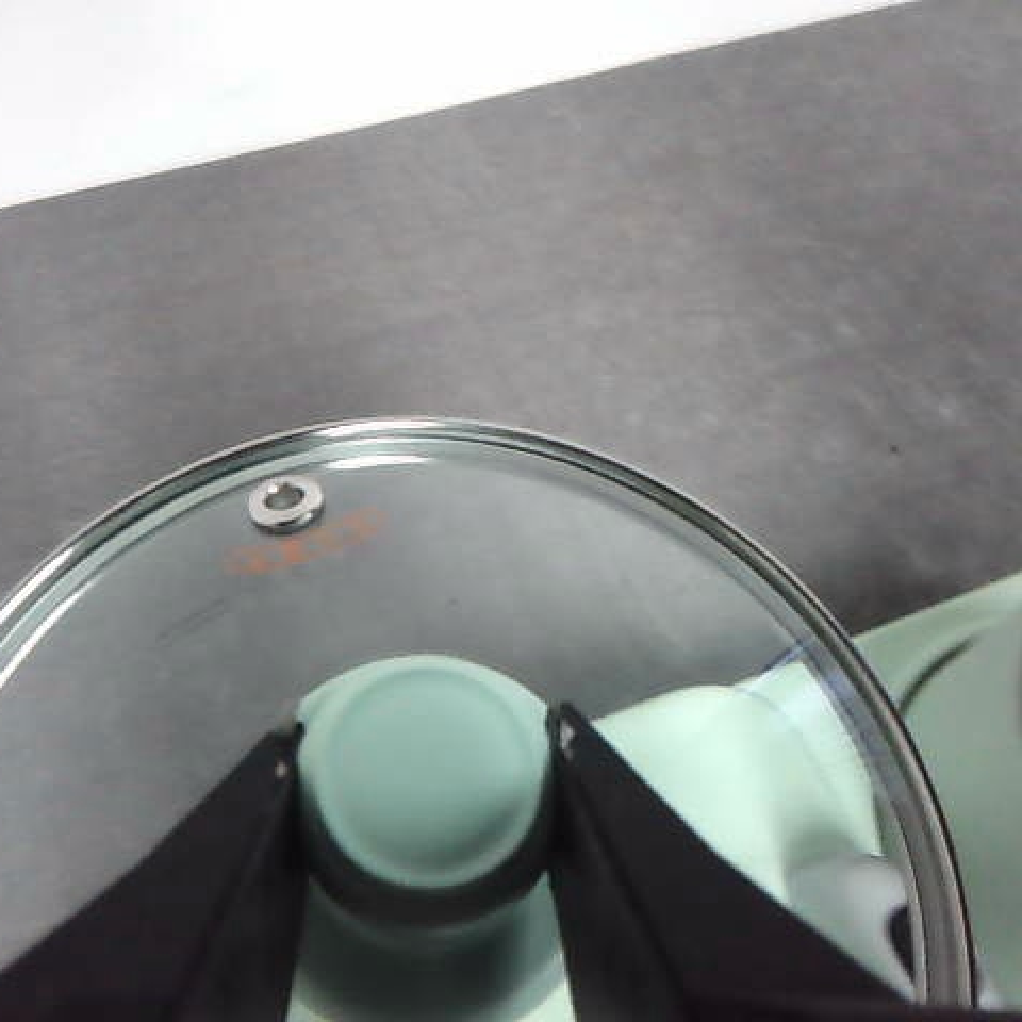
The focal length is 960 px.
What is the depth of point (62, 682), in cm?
15.1
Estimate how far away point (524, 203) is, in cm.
52.5
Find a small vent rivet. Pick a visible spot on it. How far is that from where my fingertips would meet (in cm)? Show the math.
Where the fingertips would meet: at (434, 744), depth ≈ 12.3 cm
Small vent rivet: at (286, 505), depth ≈ 16.5 cm
Ahead = object depth - fingertip depth = 16.5 - 12.3 = 4.2 cm
Right of the fingertips ≈ -2.5 cm
Down from the fingertips ≈ -3.1 cm
Distance = sqrt(ahead^2 + right^2 + down^2) = sqrt(4.2^2 + (-2.5)^2 + (-3.1)^2) = 5.8 cm
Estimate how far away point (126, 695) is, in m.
0.150
